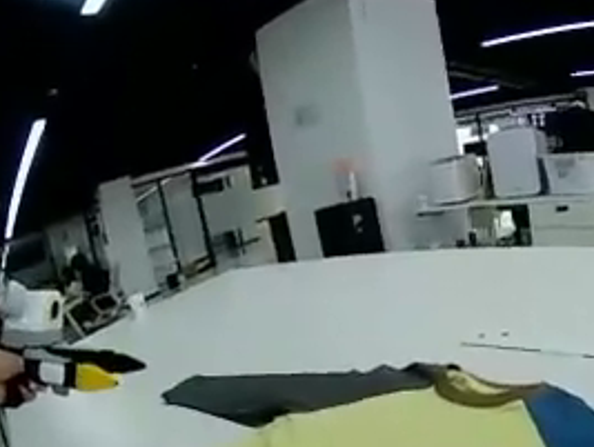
Say the depth of the spot at <410, 296>. Answer in a sentence.
Answer:
That's 0.89 m.
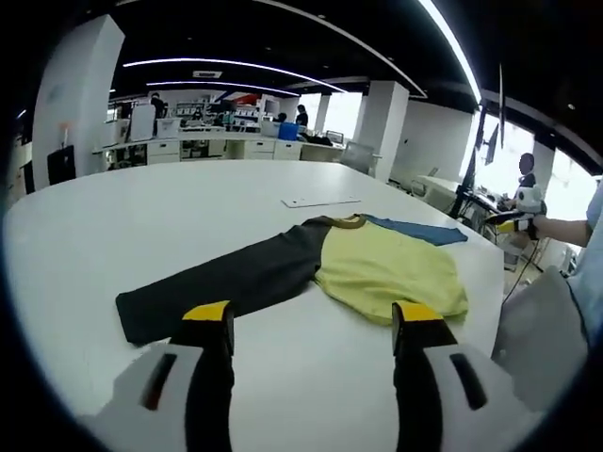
Say the depth of the spot at <236, 227>. Answer in a sentence.
Answer:
That's 0.39 m.
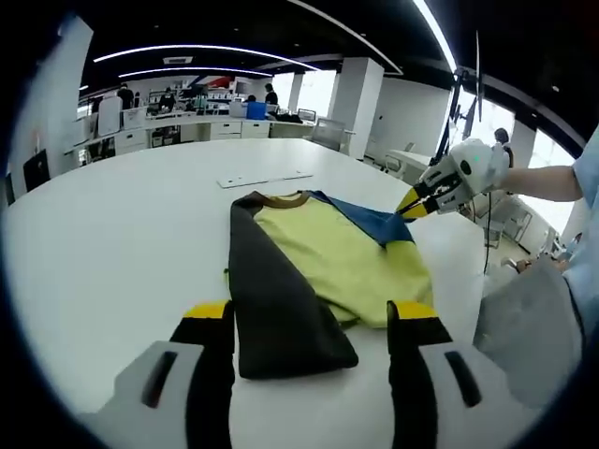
Say the depth of the spot at <372, 129>. Answer in a sentence.
Answer:
That's 4.74 m.
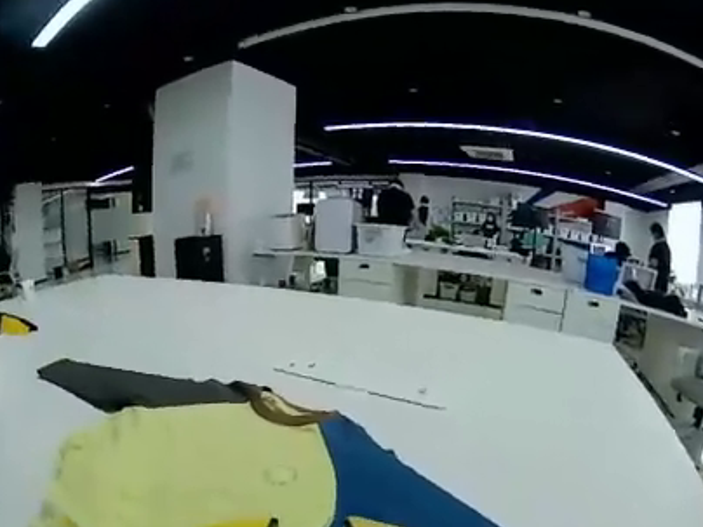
Say the depth of the spot at <314, 178>. Answer in a sentence.
Answer:
That's 6.33 m.
